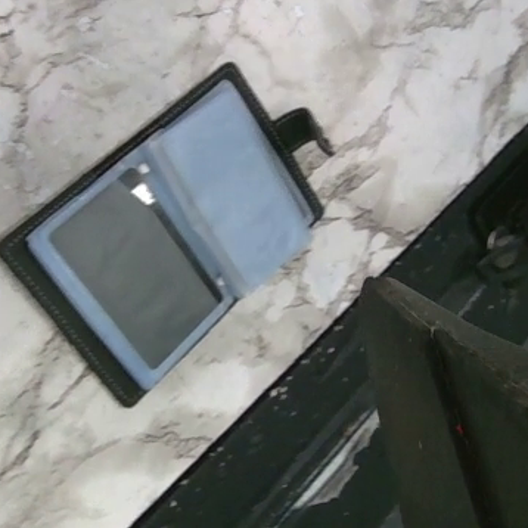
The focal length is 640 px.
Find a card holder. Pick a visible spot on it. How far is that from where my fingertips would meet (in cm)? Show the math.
Where the fingertips would meet: pixel (173, 291), depth ~ 14.9 cm
Card holder: pixel (174, 226), depth ~ 31.6 cm
Forward = object depth - fingertip depth = 31.6 - 14.9 = 16.7 cm
Right of the fingertips ~ -0.8 cm
Down from the fingertips ~ -1.1 cm
Total distance = sqrt(forward**2 + right**2 + down**2) = sqrt(16.7**2 + (-0.8)**2 + (-1.1)**2) = 16.8 cm
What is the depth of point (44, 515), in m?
0.294
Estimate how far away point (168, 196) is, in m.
0.315
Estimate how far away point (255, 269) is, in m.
0.334
